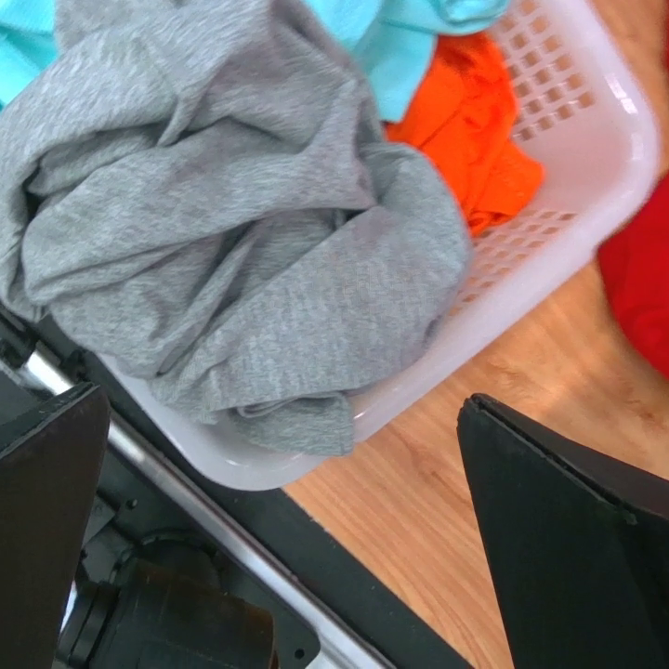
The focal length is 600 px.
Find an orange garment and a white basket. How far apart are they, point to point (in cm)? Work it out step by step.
Orange garment: at (456, 126), depth ~ 30.2 cm
White basket: at (584, 131), depth ~ 29.4 cm
Gap in the image plane ~ 6.2 cm
Depth gap = 30.2 - 29.4 = 0.8 cm
Total distance = sqrt(gap in the image plane**2 + depth gap**2) = sqrt(6.2**2 + 0.8**2) = 6.3 cm
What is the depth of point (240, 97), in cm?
19.1
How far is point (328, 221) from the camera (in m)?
0.221
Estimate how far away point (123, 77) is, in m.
0.184
